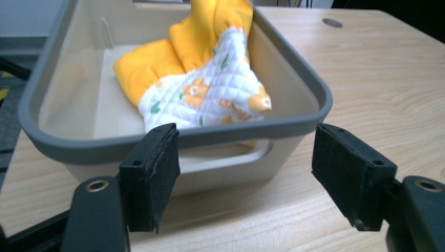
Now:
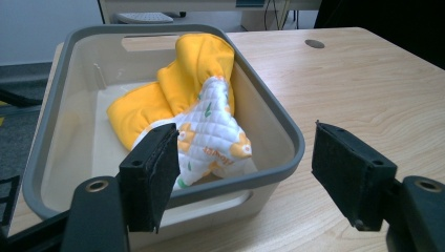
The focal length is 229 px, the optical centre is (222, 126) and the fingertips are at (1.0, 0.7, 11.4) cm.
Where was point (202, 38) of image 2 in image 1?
out of view
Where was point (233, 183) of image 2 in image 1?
[252, 127]
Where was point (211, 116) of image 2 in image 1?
[228, 67]
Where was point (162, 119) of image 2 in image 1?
[172, 74]
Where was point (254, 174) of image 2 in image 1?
[276, 121]
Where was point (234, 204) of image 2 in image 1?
[251, 159]
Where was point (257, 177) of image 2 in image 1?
[279, 125]
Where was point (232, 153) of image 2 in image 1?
[250, 106]
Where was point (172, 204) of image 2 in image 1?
[185, 144]
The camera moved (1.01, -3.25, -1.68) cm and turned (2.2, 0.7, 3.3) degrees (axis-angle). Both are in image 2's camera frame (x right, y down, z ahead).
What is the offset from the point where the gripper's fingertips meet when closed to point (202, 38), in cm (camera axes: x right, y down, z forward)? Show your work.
Same point in image 1: out of view, so can't triangulate
Estimated depth ≈ 26.5 cm
Right of the camera = (x - centre x) · depth / focal length = (202 - 222) · 26.5 / 229 = -2.3 cm
Down from the camera = (y - centre y) · depth / focal length = (38 - 126) · 26.5 / 229 = -10.2 cm
Offset = (right, down, depth) - fingertips = (-2.3, -10.2, 26.5) - (1.0, 0.7, 11.4) = (-3.3, -10.9, 15.1) cm
Between the fingers? no
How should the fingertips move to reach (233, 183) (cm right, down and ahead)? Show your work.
Same point in image 1: (252, 127)
Lens distortion: small
With the camera's turn undone = (252, 127) rotated by (-2.2, -0.7, -3.3) degrees = (249, 134)
Parallax in y = 134 - 183 = -49 px
Pixels from centre = 134 - 126 = 8 px
Depth = (focal length · move down - pixels from centre · move ahead) / parallax = (229 · (-3.25) - 8 · (-1.68)) / (-49) = (-744.25 - (-13.44)) / (-49) = -730.81 / (-49) = 14.9 cm
Right of the camera = (x - centre x) · depth / focal length = (233 - 222) · 14.9 / 229 = 0.7 cm
Down from the camera = (y - centre y) · depth / focal length = (183 - 126) · 14.9 / 229 = 3.7 cm
Offset = (right, down, depth) - fingertips = (0.7, 3.7, 14.9) - (1.0, 0.7, 11.4) = (-0.3, 3.0, 3.5) cm
Between the fingers? no
